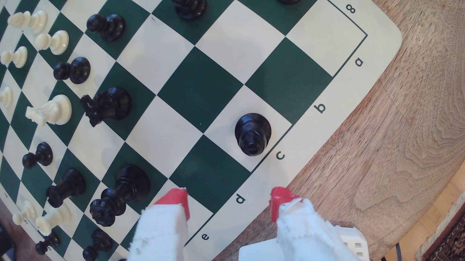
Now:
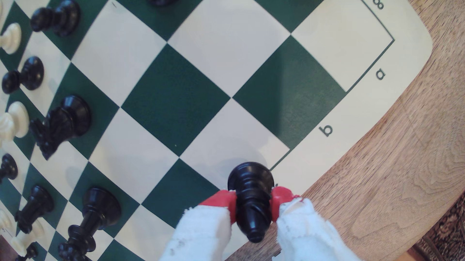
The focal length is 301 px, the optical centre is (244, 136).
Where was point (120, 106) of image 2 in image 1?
[156, 94]
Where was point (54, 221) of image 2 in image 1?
[83, 204]
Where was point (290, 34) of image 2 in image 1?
[285, 36]
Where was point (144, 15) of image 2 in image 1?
[176, 24]
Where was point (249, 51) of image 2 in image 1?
[255, 48]
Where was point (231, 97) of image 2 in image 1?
[243, 84]
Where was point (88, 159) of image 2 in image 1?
[124, 140]
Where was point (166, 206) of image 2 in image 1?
[191, 180]
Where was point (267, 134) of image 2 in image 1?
[273, 112]
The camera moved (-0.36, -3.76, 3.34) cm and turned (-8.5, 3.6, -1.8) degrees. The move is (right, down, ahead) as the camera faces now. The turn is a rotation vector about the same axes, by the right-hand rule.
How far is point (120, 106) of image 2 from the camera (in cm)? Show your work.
In image 1: (156, 94)
Lens distortion: too large to triangulate
Depth ≈ 12.9 cm
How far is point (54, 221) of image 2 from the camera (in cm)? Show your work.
In image 1: (83, 204)
Lens distortion: too large to triangulate
Depth ≈ 15.5 cm
